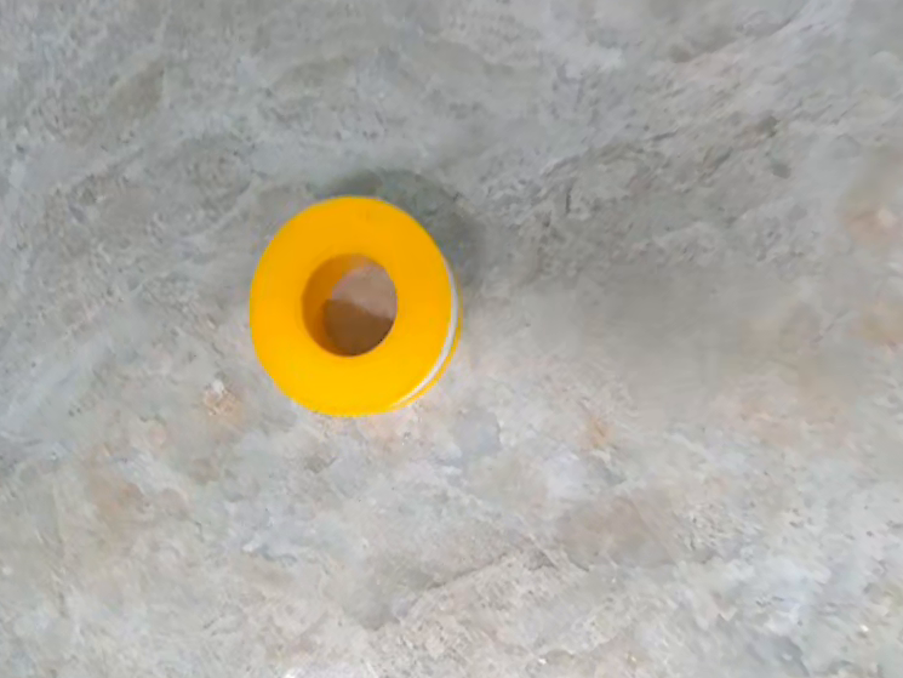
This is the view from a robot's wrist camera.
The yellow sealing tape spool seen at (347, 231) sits 9.8 in from the camera.
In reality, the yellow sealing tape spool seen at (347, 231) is 2.5 in wide.
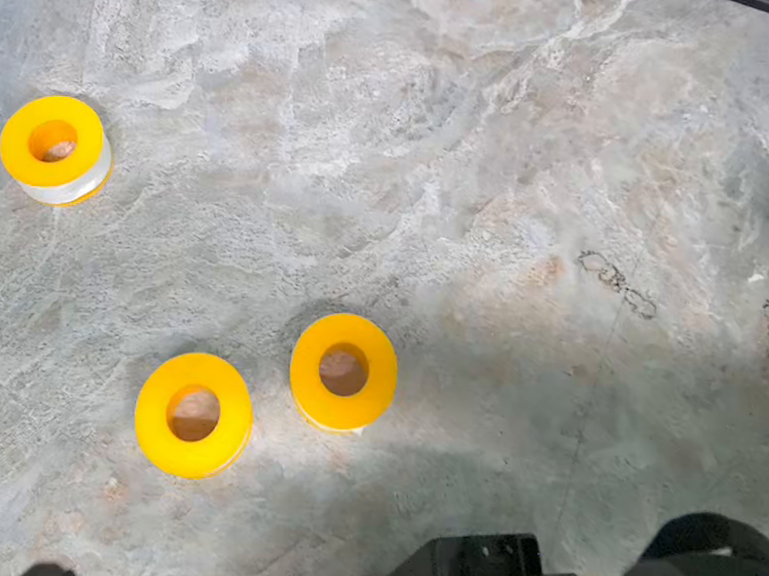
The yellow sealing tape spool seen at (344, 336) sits 13.1 in from the camera.
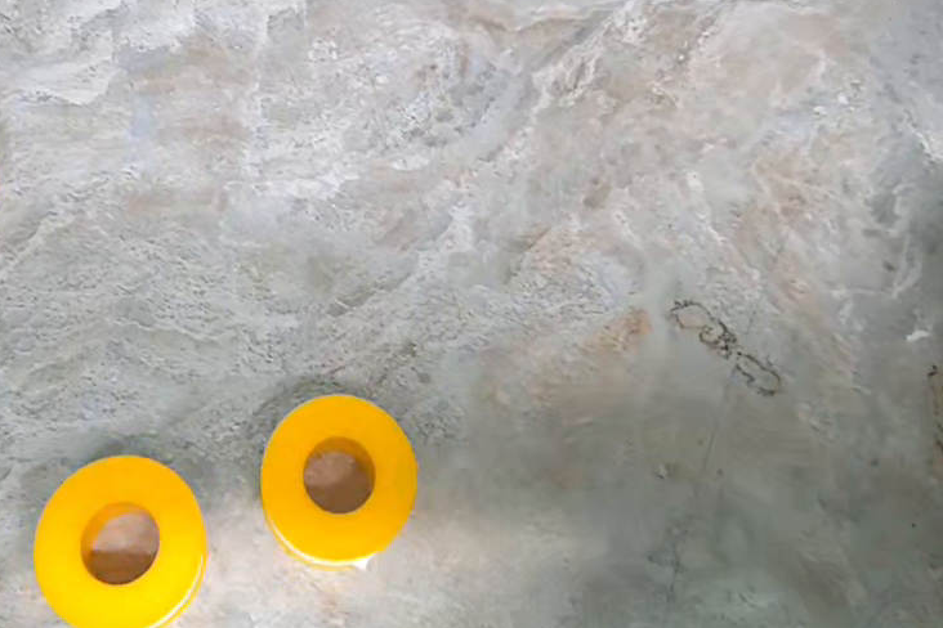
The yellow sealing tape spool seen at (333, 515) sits 12.7 in from the camera.
